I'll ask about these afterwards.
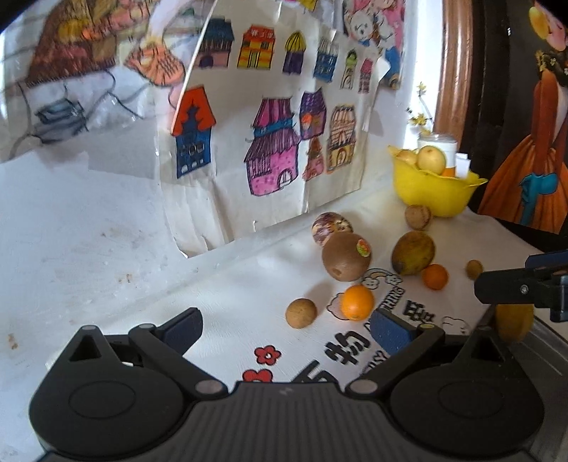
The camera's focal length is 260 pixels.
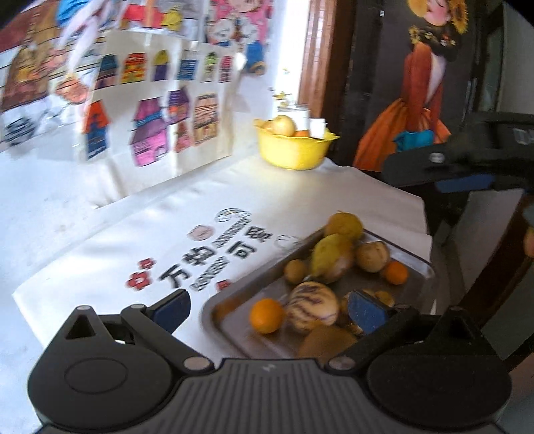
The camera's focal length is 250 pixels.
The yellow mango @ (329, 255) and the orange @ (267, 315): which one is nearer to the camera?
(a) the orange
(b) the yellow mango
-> (a)
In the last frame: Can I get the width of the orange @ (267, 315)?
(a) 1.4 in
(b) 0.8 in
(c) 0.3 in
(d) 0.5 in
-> (a)
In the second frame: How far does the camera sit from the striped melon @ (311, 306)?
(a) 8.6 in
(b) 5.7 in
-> (a)
